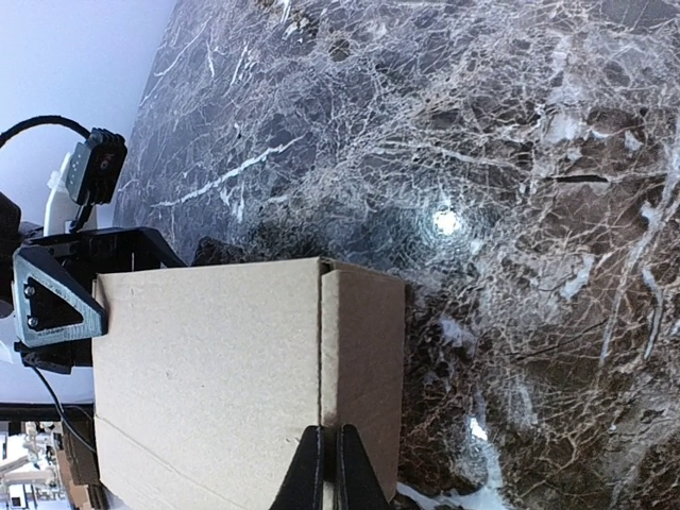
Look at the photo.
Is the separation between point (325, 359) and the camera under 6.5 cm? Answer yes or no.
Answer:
no
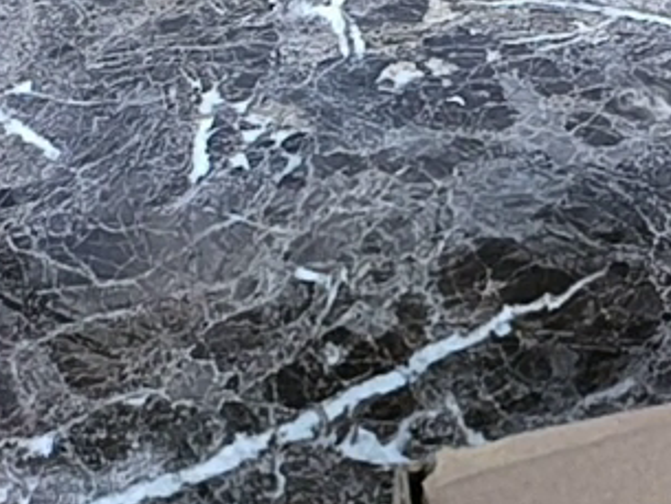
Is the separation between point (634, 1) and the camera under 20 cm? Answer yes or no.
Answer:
no
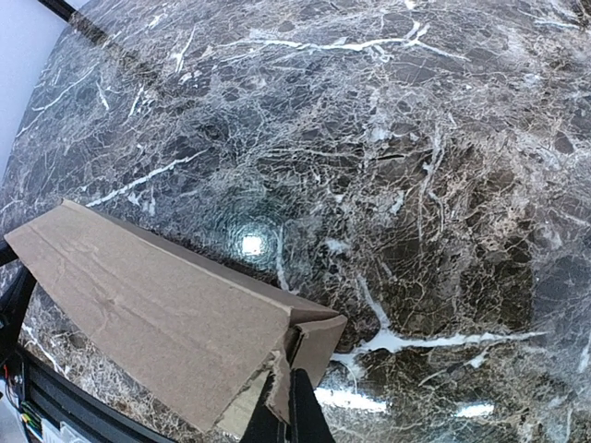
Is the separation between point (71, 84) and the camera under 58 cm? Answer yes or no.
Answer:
yes
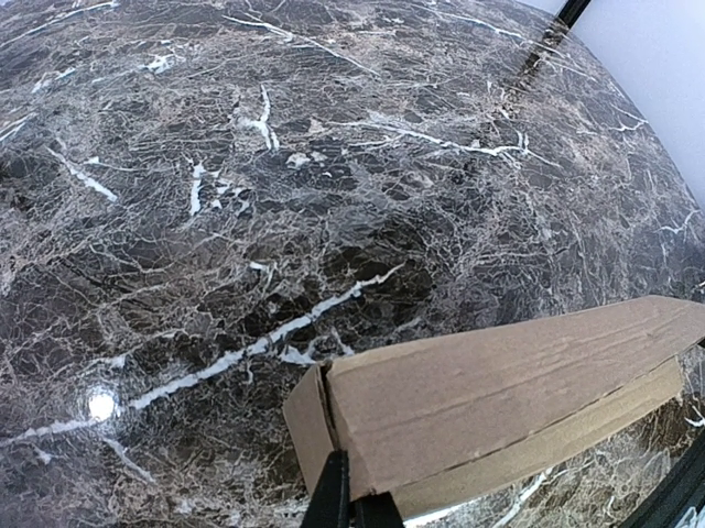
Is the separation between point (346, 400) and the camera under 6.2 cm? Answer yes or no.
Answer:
no
